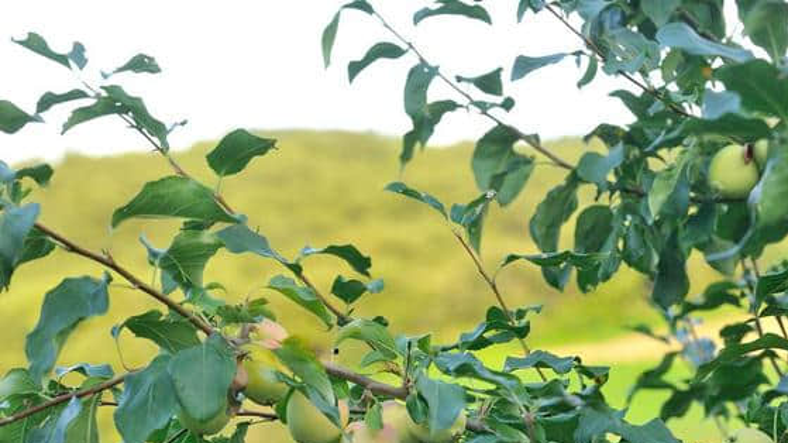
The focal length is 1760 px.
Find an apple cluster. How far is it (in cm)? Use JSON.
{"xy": [319, 426], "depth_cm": 118.2}
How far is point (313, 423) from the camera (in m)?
1.176
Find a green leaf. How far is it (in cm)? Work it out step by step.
Location: (174, 202)
Edge pixels: (113, 212), (234, 216)
Size in the image = sqrt((234 - 113)^2 + (216 - 212)^2) = 121 px
Real size ≈ 7.9 cm
Distance = focal length * real size / size in the image = 1760 * 7.9 / 121 = 114.9 cm
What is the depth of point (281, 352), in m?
1.142
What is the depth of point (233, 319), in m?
1.175
